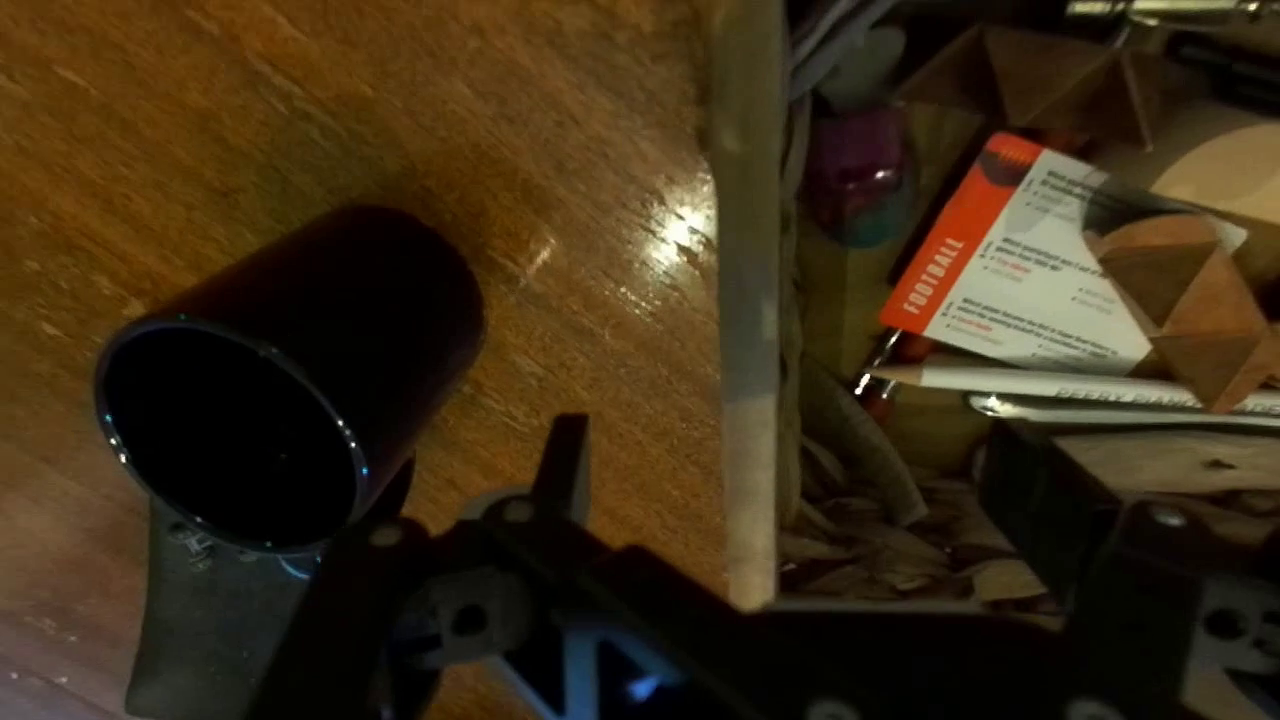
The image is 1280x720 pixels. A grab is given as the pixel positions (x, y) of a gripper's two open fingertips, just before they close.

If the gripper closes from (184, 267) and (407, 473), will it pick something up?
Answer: Yes

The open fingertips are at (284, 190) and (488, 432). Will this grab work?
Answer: No

